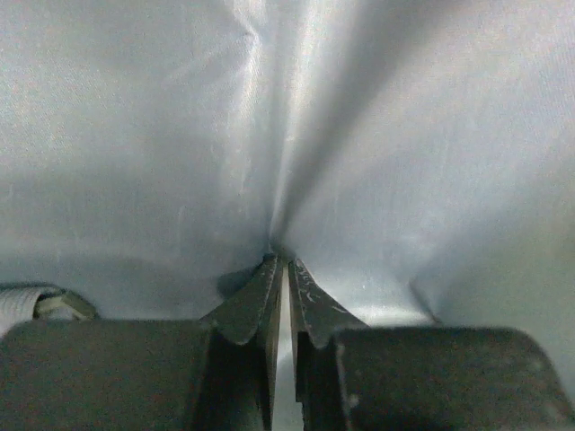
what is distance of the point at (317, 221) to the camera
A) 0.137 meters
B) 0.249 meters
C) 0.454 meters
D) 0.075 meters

A)

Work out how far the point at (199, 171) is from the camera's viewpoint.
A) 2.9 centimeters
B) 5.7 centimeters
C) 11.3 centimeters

C)

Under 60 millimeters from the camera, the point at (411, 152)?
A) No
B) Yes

A)

